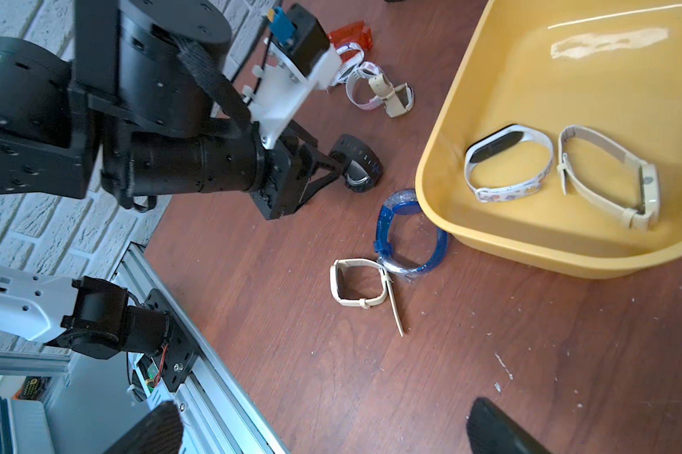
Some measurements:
The white-strapped watch at pixel [639, 217] lies roughly 9 inches from the fingertips.
